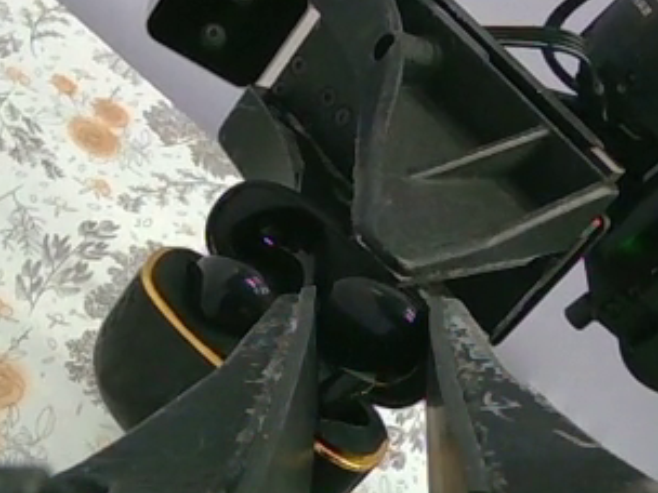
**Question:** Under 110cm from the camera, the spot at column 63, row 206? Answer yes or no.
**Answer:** yes

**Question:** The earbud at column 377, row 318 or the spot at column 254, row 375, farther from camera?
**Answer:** the earbud at column 377, row 318

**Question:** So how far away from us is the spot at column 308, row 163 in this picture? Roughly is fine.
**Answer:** 25cm

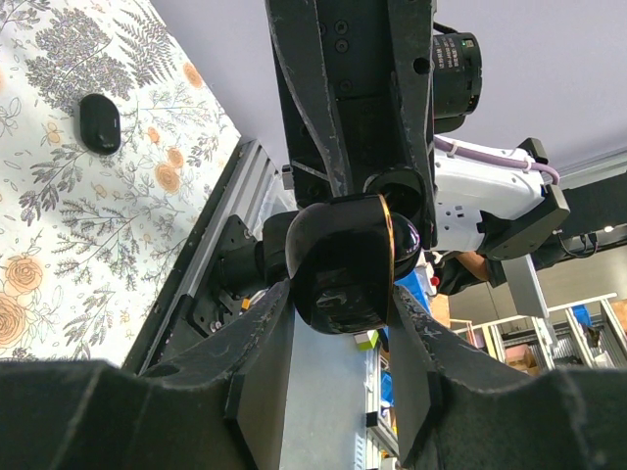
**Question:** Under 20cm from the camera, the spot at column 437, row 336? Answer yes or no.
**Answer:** yes

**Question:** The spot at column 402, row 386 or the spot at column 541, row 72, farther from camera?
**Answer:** the spot at column 541, row 72

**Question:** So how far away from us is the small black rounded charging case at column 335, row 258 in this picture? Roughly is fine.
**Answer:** 12cm

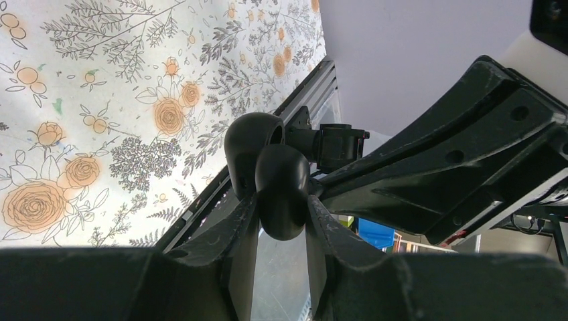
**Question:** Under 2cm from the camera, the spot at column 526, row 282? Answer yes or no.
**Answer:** no

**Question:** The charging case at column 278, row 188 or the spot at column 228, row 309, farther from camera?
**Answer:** the charging case at column 278, row 188

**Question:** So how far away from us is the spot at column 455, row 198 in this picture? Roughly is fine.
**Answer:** 17cm

